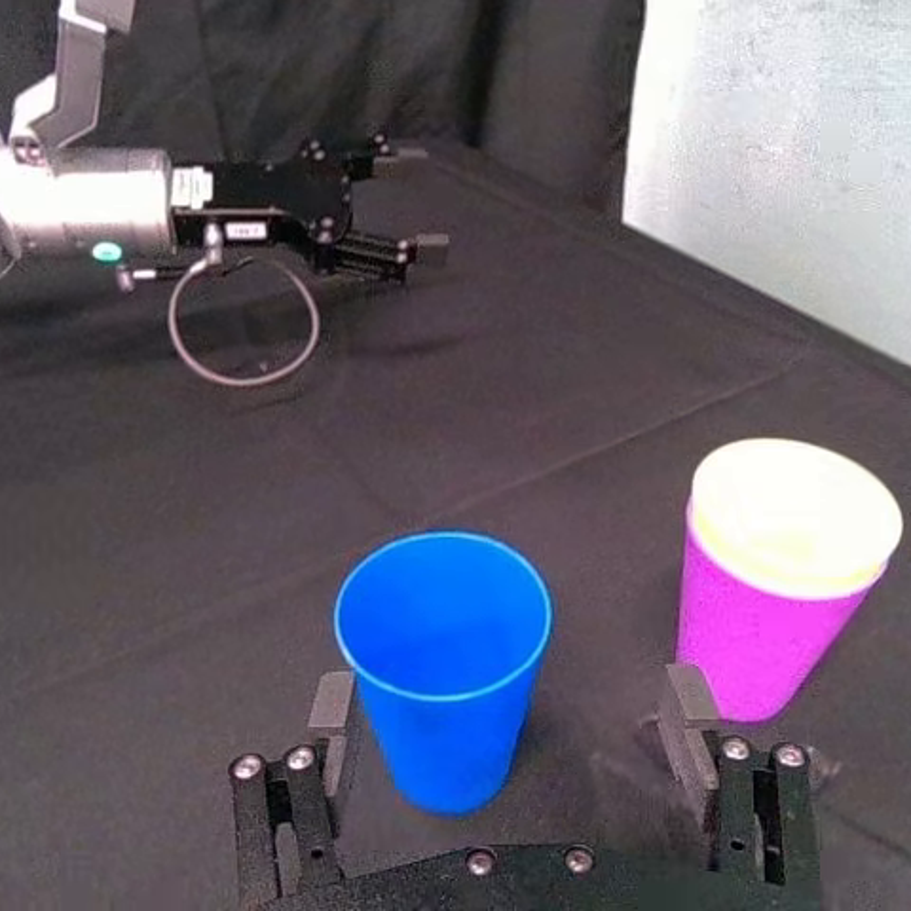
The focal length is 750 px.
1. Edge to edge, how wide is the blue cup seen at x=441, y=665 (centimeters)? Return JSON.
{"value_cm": 5.8}
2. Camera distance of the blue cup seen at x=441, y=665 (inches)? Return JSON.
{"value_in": 10.9}
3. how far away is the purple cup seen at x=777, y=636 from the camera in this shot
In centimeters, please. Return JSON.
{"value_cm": 23.7}
